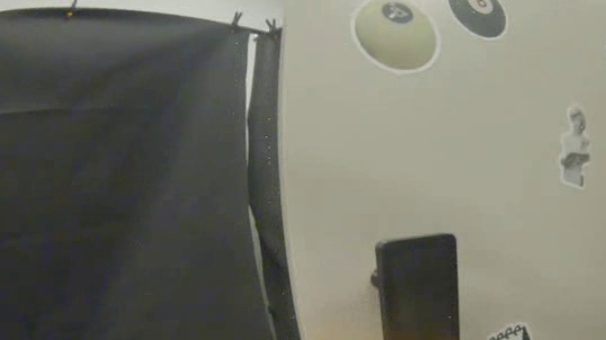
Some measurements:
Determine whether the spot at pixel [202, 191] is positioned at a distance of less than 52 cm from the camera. no
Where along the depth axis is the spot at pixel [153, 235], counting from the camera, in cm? Somewhere near 104.1 cm.
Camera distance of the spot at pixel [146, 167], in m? 1.061 m from the camera.
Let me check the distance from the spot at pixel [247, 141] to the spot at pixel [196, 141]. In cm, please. About 19.4 cm, straight-line.
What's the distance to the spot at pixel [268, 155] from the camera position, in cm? 120.1 cm or so.
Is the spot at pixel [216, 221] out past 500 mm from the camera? yes
